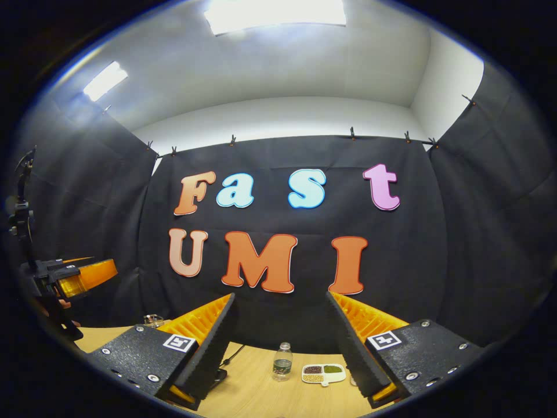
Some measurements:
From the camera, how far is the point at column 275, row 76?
1787 millimeters.
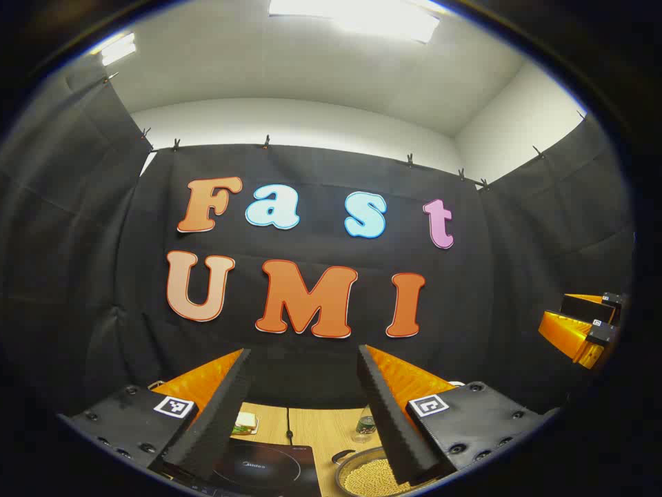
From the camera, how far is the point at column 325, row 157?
1073 millimeters.
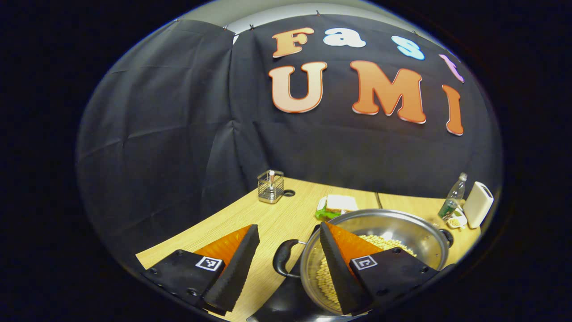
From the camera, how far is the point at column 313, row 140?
672 millimeters.
